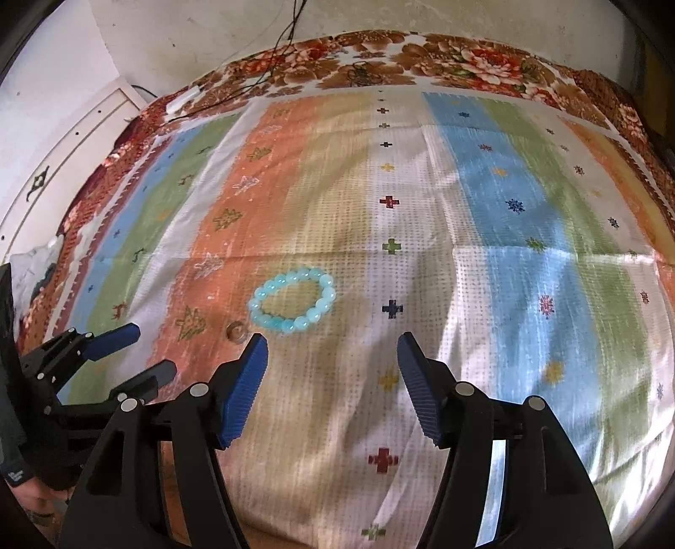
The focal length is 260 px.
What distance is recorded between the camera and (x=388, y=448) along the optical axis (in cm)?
14.6

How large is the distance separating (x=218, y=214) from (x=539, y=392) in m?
0.389

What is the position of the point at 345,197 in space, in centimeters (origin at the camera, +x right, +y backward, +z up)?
(0.9, -27.0, 8.5)

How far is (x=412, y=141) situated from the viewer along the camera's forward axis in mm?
308

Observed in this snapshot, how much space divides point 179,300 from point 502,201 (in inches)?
14.38

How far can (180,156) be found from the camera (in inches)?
17.03

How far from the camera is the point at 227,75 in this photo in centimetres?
63.6

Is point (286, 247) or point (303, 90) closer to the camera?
point (286, 247)

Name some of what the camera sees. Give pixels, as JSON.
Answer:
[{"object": "floral bedspread", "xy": [484, 55]}]

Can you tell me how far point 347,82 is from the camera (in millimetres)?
476

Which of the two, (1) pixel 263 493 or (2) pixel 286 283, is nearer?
(1) pixel 263 493

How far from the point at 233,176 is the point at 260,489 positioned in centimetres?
37.9

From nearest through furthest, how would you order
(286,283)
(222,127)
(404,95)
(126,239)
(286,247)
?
(286,283), (286,247), (126,239), (404,95), (222,127)

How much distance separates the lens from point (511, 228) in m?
0.212

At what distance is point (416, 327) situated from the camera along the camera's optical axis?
187 mm

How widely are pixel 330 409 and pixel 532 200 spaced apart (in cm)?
30.0

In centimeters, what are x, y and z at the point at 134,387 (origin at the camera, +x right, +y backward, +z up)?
(-12.1, -10.9, -6.6)

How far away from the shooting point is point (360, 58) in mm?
518
